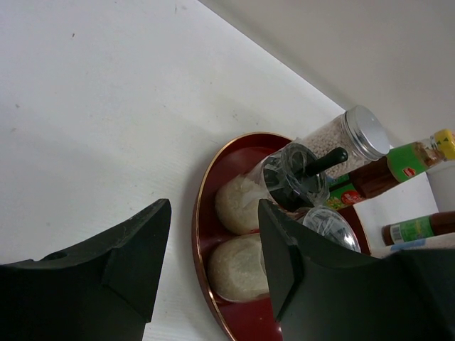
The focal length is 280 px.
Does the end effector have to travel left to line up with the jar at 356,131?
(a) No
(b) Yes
a
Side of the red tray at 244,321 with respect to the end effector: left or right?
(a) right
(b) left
a
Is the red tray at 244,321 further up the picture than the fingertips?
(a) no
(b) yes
a
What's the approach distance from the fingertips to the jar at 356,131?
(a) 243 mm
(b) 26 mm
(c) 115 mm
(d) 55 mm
c
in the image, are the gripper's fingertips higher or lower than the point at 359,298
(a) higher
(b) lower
a
